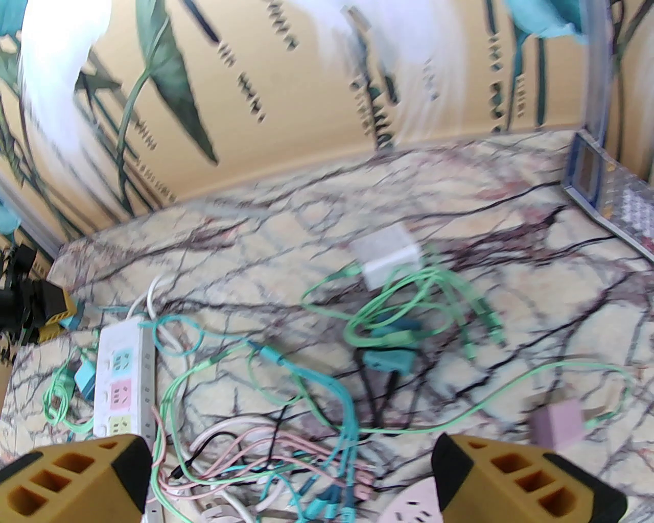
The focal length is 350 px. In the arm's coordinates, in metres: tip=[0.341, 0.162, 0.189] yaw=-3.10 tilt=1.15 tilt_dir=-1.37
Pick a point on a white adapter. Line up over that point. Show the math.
White adapter: at (387, 253)
Going straight down, the gripper lands at: (378, 462)
Gap right in the picture: about 0.032 m
Gap up in the picture: about 0.182 m
Picture right, in the arm's axes = (cos(yaw), sin(yaw)) = (cos(-3.10), sin(-3.10)) = (-0.999, -0.042)
Picture up, in the arm's axes = (-sin(yaw), cos(yaw)) = (0.042, -0.999)
Move = gap right * picture right + gap up * picture up = 0.032 * (-0.999, -0.042) + 0.182 * (0.042, -0.999) = (-0.024, -0.183) m
Target = tip + move = (0.341, 0.162) + (-0.024, -0.183) = (0.317, -0.021) m
Length of the move = sqrt((-0.024)^2 + (-0.183)^2) = 0.185 m
Lined up already (within 0.02 m)? 0.185 >= 0.02, so no
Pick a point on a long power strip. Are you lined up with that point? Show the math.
Long power strip: at (125, 398)
Going straight down, the gripper lands at: (378, 462)
Gap right in the picture: about -0.256 m
Gap up in the picture: about 0.060 m
Picture right, in the arm's axes = (cos(yaw), sin(yaw)) = (cos(-3.10), sin(-3.10)) = (-0.999, -0.042)
Picture up, in the arm's axes = (-sin(yaw), cos(yaw)) = (0.042, -0.999)
Move = gap right * picture right + gap up * picture up = -0.256 * (-0.999, -0.042) + 0.060 * (0.042, -0.999) = (0.258, -0.049) m
Target = tip + move = (0.341, 0.162) + (0.258, -0.049) = (0.599, 0.113) m
Length of the move = sqrt(0.258^2 + (-0.049)^2) = 0.263 m
Lined up (within 0.02 m)? 0.263 >= 0.02, so no
